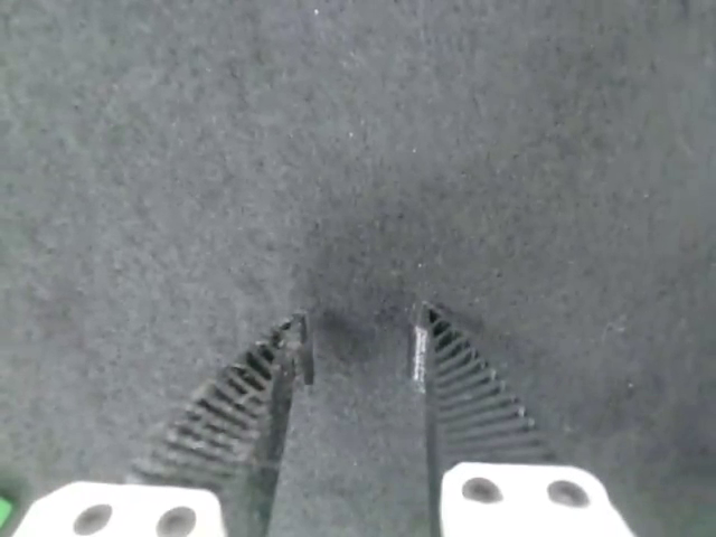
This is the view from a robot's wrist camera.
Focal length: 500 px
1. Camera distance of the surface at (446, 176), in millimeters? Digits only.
123
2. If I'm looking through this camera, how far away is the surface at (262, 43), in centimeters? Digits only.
11.7
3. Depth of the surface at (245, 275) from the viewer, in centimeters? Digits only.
12.5
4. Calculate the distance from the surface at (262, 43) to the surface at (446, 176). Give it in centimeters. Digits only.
5.3
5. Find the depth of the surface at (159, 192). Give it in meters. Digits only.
0.121
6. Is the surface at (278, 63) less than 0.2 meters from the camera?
yep
